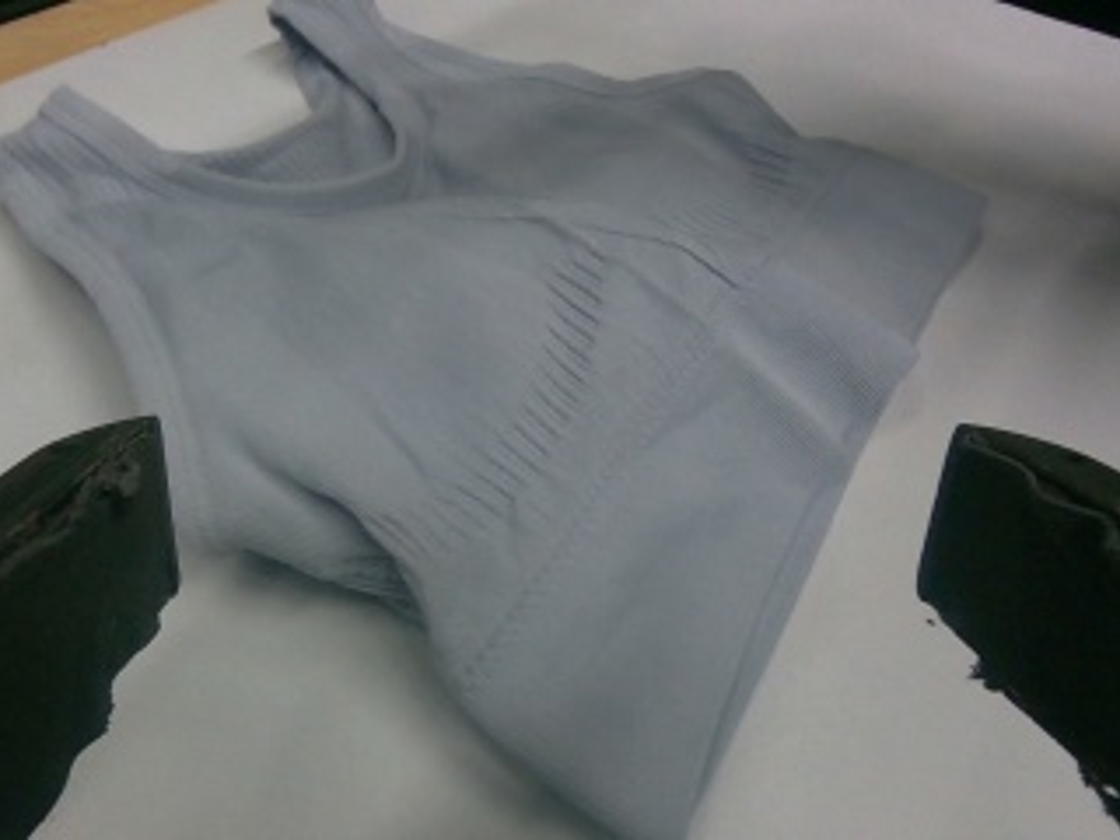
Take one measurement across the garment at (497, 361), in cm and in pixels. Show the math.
Actual size: about 30.4 cm
Edges: (30, 125), (823, 527)
Size in the image = sqrt((823 - 30)^2 + (527 - 125)^2) = 889 px
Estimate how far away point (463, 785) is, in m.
0.176
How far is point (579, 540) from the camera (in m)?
0.194
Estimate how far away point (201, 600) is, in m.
0.201
